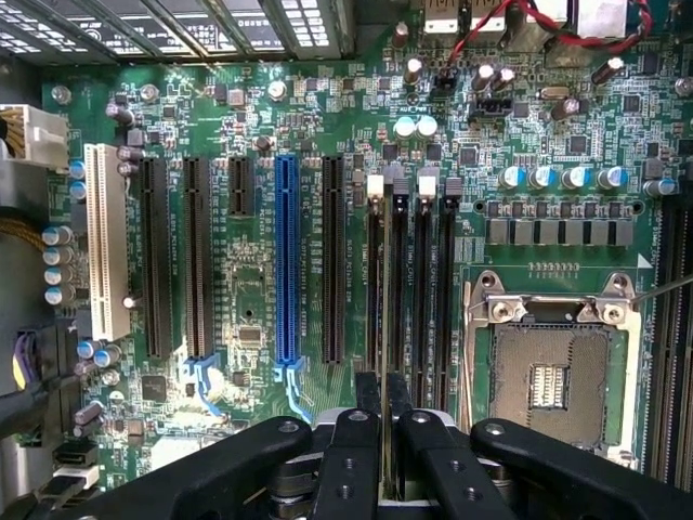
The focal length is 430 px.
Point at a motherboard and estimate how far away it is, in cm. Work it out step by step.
Pixel: (292, 228)
Endpoints: (50, 258), (659, 237)
Size in pixels = sqrt((659 - 50)^2 + (258 - 237)^2) = 609 px
Physical size: about 26.7 cm
Distance from the camera = focal length * physical size / size in pixels = 430 * 26.7 / 609 = 18.9 cm
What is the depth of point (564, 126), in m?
0.178
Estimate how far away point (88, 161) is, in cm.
17.8
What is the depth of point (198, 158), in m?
0.180
